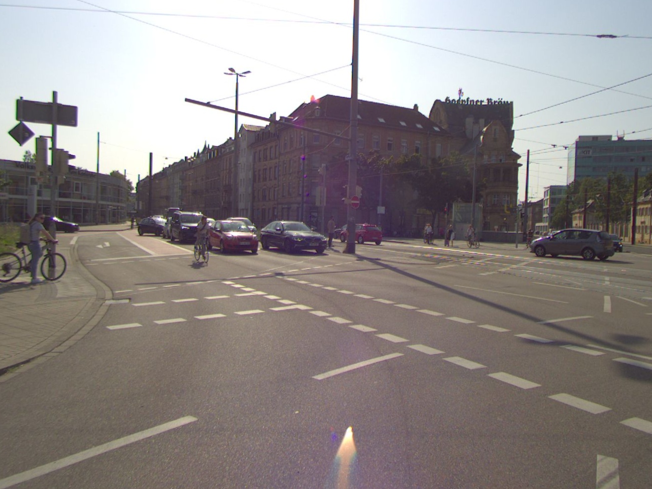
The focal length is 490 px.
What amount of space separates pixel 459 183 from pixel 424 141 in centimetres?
1353

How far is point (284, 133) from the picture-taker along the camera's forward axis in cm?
7607

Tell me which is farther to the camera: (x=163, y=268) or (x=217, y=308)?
(x=163, y=268)

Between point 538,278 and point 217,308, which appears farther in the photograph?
point 538,278

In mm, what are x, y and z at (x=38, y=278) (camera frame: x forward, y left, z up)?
(11341, 6722, -776)

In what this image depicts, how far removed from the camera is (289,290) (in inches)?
436

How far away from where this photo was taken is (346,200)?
2407cm

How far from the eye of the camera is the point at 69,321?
7.38m

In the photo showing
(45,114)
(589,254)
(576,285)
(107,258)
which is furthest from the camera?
(589,254)

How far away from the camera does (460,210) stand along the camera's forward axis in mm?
56355

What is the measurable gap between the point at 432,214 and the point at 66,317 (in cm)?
7320

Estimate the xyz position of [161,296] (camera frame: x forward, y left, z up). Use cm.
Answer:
(1007, 338, -102)

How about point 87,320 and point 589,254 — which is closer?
point 87,320

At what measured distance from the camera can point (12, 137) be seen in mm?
11594

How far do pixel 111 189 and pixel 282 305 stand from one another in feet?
238

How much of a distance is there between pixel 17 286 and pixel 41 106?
4.42 m

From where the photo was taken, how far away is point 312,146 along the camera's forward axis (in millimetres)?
68574

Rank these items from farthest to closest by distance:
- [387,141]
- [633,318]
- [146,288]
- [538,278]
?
[387,141], [538,278], [146,288], [633,318]

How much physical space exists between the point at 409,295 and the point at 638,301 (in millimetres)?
4907

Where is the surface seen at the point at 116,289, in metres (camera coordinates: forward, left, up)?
(10.87, 4.66, -0.97)

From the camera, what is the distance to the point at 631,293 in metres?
12.5

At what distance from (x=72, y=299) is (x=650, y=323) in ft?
33.5

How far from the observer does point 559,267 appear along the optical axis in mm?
19771
